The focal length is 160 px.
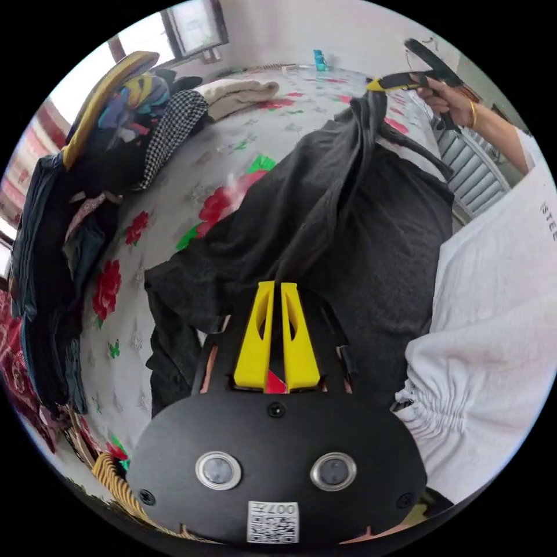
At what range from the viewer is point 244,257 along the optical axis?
24.2 centimetres

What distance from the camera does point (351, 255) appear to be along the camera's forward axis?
0.804 ft

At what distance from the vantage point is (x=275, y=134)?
0.34 m

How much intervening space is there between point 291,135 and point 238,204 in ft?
0.91

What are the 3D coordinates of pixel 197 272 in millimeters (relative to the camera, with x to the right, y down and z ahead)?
(-126, -14, 228)

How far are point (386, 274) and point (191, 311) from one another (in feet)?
1.02

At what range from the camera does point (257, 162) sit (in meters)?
0.32

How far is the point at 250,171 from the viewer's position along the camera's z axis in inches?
12.18

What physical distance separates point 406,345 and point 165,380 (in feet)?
1.34

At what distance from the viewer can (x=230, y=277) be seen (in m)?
0.24

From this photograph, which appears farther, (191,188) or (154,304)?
(191,188)

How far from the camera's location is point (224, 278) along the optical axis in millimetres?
234

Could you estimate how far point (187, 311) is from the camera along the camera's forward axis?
22.1cm

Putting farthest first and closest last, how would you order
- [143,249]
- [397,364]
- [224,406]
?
[143,249] > [397,364] > [224,406]

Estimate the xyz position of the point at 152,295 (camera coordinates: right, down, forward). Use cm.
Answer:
(-20.4, 2.1, 21.3)

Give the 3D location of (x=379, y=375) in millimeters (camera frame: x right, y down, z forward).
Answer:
(149, 141, 197)

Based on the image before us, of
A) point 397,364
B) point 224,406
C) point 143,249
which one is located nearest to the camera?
point 224,406

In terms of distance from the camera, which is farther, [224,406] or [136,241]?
[136,241]

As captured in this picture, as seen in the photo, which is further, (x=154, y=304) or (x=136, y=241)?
(x=136, y=241)

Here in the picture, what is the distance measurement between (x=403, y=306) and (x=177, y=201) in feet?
1.66

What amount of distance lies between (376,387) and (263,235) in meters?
0.29

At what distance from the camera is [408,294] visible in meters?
0.22

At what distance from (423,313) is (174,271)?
15.97 inches
